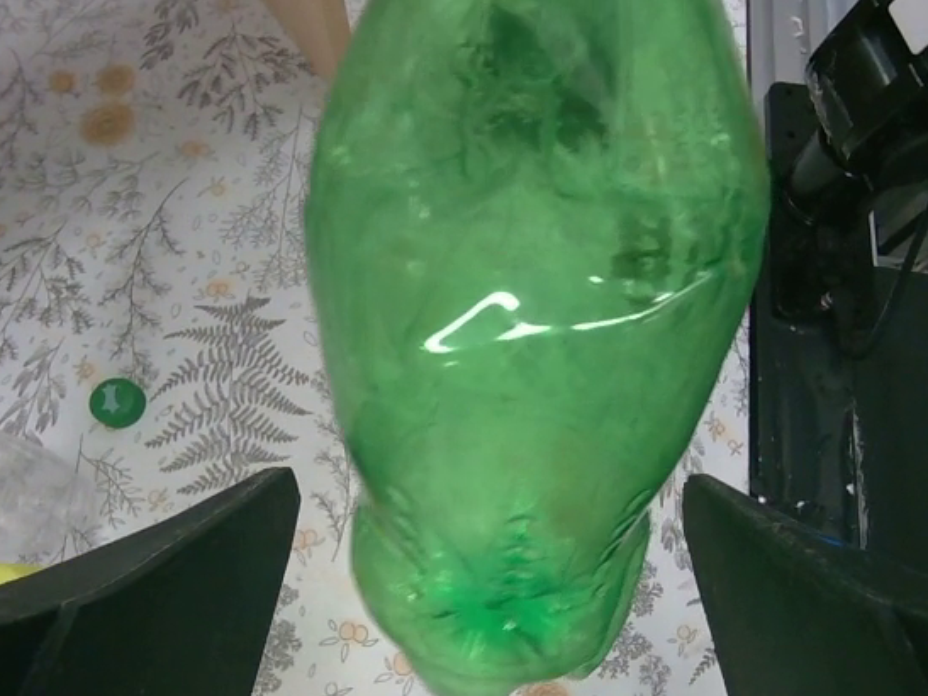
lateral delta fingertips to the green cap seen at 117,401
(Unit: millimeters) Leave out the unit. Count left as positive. 229
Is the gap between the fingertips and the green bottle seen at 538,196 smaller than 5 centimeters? no
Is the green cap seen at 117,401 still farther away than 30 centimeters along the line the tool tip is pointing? no
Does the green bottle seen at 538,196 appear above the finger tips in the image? yes
